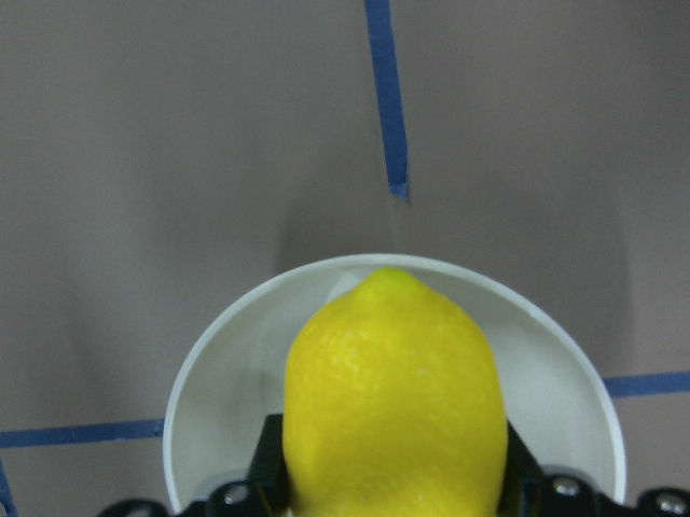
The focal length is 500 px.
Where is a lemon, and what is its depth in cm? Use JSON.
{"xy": [396, 433], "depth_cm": 12.3}
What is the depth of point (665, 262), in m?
0.208
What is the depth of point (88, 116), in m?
0.228
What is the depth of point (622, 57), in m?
0.195
